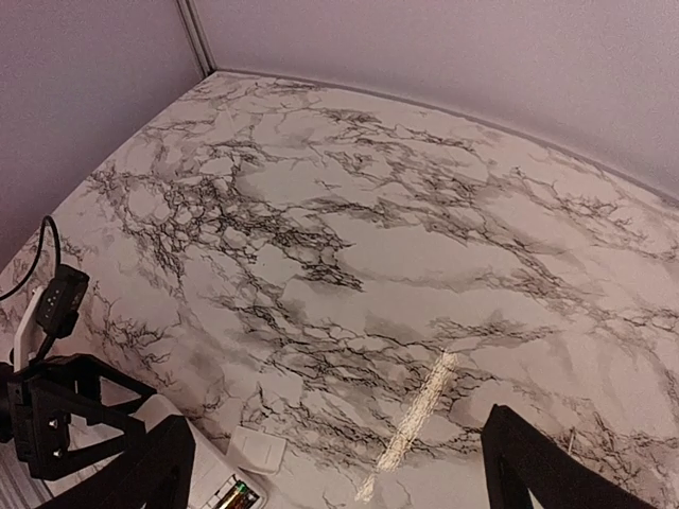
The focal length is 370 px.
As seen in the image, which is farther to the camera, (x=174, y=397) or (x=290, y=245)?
(x=290, y=245)

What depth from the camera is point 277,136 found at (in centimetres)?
52.4

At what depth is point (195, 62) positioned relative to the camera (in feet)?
2.420

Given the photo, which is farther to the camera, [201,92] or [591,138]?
[201,92]

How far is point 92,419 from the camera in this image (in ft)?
0.599

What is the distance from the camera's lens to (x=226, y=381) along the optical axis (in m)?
0.316

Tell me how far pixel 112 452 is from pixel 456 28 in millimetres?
594

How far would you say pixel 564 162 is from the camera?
1.382 ft

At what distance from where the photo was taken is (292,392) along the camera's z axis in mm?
303

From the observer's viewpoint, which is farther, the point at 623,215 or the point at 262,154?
the point at 262,154

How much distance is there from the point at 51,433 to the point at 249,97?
59.9 cm

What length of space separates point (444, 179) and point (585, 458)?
0.342m

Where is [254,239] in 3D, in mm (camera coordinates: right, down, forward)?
(-88, -15, 412)

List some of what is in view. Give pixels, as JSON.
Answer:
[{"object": "remote", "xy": [196, 491]}]

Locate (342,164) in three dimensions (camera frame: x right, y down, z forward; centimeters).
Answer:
(1.4, -11.2, 46.4)

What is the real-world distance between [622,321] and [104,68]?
89.5cm

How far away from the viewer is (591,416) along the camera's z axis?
0.244 metres

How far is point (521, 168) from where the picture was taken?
16.67 inches
